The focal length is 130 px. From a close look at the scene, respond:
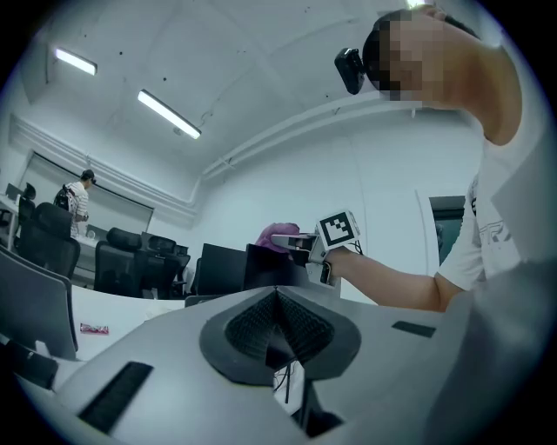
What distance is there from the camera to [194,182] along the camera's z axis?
310.2cm

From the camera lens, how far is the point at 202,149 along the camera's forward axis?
2651 millimetres

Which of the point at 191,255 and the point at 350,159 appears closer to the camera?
the point at 350,159

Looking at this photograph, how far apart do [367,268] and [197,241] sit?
334.7 cm

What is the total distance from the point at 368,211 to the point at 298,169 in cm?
110.6

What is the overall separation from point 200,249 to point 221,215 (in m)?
0.94

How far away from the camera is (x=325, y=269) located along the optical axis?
263 millimetres

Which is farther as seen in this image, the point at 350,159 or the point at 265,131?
the point at 265,131

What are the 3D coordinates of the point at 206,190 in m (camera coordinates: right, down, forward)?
(-1.947, -0.891, 3.339)

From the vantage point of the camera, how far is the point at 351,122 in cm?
149.5

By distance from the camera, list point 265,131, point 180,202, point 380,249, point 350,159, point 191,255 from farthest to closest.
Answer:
point 191,255
point 180,202
point 265,131
point 350,159
point 380,249

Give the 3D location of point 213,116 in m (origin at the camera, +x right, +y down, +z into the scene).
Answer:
(-1.194, -2.020, 1.932)

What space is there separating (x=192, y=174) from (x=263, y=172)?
7.214 feet

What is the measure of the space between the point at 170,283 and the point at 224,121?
281.0 cm

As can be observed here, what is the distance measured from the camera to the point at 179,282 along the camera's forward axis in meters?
1.45

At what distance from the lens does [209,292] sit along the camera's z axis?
518mm

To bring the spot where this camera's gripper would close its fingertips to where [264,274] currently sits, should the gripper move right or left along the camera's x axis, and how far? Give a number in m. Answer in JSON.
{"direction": "left", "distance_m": 0.038}

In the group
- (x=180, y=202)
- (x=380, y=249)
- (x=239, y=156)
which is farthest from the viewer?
(x=180, y=202)

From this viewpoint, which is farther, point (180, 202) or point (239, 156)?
point (180, 202)

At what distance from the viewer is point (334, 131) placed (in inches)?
63.52

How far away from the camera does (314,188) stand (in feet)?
5.02

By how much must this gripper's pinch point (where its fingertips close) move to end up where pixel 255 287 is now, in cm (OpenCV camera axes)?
(-5.6, 9.0, 16.3)

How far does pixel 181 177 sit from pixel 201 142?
102.0 cm

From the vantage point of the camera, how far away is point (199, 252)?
8.636 feet

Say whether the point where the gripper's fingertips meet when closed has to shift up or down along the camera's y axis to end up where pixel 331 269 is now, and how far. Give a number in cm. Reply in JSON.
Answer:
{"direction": "down", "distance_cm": 4.8}

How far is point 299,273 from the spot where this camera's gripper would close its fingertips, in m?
0.30

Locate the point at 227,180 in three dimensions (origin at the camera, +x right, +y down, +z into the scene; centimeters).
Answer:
(-117.2, -101.0, 292.9)
